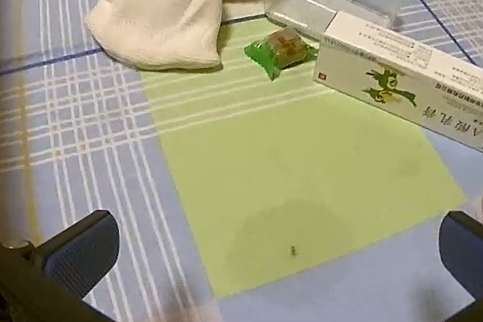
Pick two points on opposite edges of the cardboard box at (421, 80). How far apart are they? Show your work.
Real size ≈ 4.6 cm
Endpoints: (405, 119), (435, 48)
Size in the image = sqrt((435 - 405)^2 + (119 - 48)^2) = 77 px
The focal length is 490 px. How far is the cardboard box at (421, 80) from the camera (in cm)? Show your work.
Depth = focal length * real size / size in the image = 490 * 4.6 / 77 = 29.3 cm
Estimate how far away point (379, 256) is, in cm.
23.2
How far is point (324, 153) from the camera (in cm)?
27.1
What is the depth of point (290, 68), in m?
0.311
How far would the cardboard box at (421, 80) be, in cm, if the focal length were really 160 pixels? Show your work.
Depth = focal length * real size / size in the image = 160 * 4.6 / 77 = 9.6 cm
